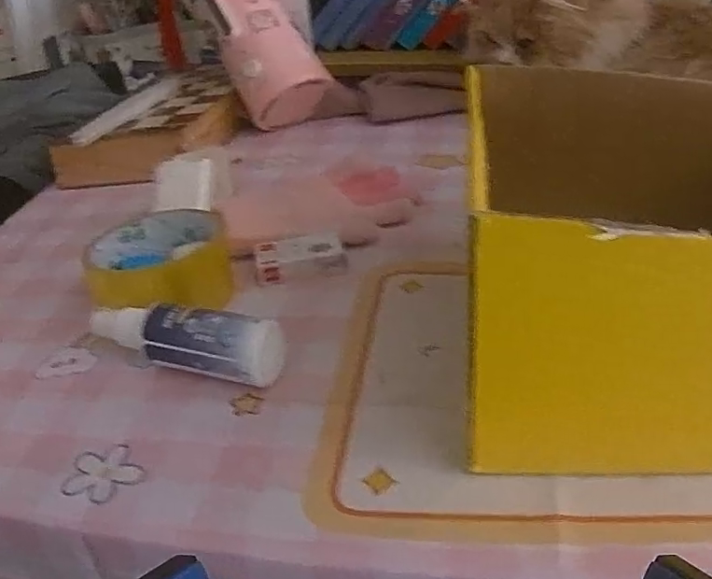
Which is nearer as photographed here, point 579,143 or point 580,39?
point 579,143

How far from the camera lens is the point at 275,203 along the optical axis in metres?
0.485

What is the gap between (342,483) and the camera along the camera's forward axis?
0.285 meters

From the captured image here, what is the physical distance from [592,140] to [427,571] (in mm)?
284

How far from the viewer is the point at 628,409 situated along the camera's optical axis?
0.823 feet

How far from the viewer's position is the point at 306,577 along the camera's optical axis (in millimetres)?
253

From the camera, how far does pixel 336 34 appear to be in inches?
32.23

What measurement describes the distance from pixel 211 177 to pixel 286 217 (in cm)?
6.3

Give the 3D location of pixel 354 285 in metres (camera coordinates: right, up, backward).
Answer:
(-0.001, 0.003, -0.422)

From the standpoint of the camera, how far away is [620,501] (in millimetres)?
260

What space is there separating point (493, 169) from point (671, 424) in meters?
0.222

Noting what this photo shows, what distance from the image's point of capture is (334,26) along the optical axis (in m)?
0.814

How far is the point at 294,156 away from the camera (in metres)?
0.627

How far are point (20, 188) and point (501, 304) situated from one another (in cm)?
57.3

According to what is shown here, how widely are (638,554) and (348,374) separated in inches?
6.55

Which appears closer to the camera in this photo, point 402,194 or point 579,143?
point 579,143

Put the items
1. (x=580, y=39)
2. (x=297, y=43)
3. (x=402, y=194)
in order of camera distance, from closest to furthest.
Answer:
(x=402, y=194)
(x=580, y=39)
(x=297, y=43)

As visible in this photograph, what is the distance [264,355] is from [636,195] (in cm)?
25.6

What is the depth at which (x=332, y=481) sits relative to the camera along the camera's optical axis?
0.287 m

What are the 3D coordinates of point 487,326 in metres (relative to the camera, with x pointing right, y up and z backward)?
(0.046, -0.013, -0.241)

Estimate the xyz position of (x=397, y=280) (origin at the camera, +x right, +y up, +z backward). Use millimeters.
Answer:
(25, 5, -421)

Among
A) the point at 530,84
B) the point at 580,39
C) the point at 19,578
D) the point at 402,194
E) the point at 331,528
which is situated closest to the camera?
the point at 331,528

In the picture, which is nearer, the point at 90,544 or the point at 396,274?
the point at 90,544
